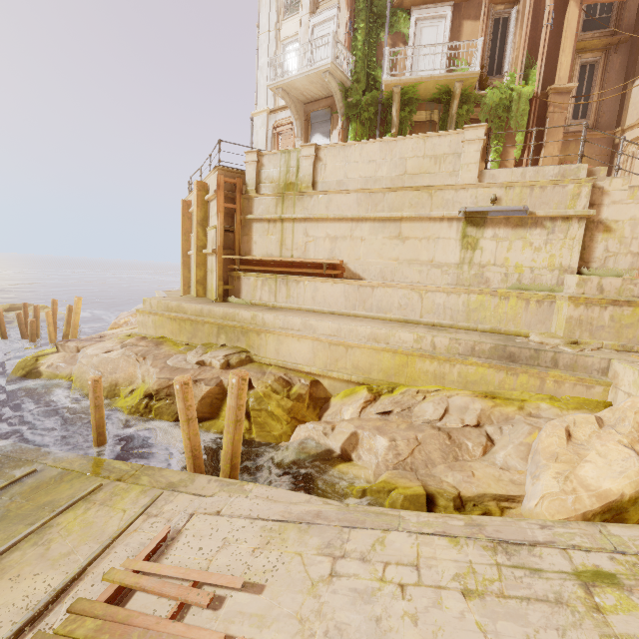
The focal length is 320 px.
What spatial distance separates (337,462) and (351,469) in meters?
0.43

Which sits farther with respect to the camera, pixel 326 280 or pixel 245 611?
pixel 326 280

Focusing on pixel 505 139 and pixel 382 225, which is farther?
pixel 505 139

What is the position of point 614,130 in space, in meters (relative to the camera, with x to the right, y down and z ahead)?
(12.47, -7.99, 13.50)

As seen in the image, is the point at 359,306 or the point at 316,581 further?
the point at 359,306

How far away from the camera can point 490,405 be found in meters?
6.93

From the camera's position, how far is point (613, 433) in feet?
17.1

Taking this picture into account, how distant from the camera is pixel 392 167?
1003 centimetres

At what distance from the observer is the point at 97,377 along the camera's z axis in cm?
729

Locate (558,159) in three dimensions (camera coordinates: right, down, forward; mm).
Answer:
(9695, -6497, 12953)

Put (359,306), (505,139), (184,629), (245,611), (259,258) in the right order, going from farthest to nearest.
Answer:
(505,139) → (259,258) → (359,306) → (245,611) → (184,629)

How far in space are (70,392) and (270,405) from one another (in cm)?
721

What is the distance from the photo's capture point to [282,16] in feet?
54.4

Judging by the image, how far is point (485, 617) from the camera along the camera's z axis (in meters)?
3.25

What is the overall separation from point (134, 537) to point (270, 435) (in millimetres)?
4076

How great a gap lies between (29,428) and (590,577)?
13.3 metres

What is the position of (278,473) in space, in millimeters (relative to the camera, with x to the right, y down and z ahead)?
(-980, 3647, 7555)

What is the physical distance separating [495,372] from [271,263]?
822 centimetres

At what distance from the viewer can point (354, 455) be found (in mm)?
7035

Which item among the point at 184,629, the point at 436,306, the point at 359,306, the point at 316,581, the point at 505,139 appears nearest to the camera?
the point at 184,629

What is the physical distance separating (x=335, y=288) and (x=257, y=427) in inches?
202

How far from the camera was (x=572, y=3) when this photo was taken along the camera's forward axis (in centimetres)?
1223

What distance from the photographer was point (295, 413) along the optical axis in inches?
332
